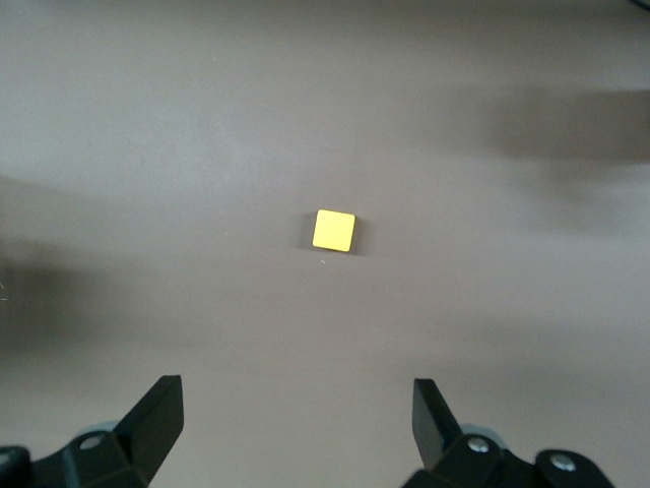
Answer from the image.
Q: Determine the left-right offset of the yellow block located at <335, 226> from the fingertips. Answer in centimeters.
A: 2.5 centimeters right
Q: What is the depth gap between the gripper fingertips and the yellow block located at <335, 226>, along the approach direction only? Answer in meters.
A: around 0.368 meters
